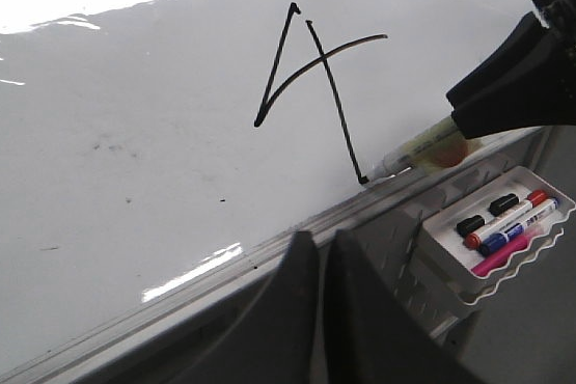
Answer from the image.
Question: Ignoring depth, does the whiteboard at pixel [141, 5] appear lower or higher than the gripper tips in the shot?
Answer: The whiteboard at pixel [141, 5] is higher in the shot.

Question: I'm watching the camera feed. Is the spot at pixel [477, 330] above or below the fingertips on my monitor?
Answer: In the image, the spot at pixel [477, 330] is below the fingertips.

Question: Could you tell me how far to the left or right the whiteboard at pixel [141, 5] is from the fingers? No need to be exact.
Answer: About 11 centimeters left, I think.

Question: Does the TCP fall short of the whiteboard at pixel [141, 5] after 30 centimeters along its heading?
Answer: Nope

